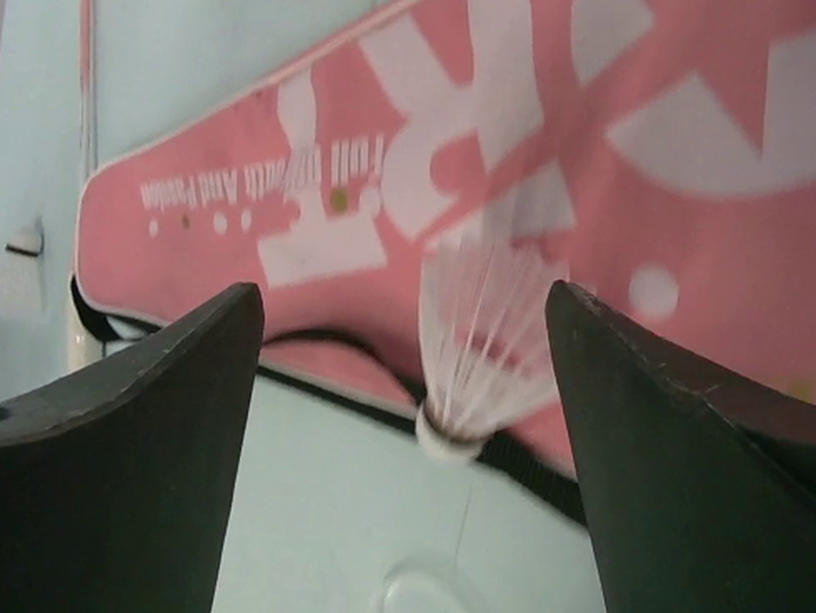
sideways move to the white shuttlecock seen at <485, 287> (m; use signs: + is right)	+0.03
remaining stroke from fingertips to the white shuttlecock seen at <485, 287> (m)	0.05
